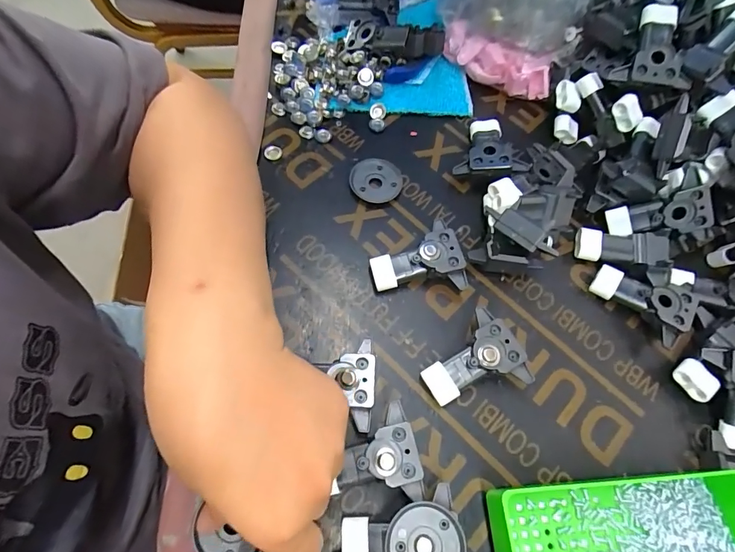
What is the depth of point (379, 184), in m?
0.333
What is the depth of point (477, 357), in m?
0.266
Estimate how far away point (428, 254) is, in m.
0.289
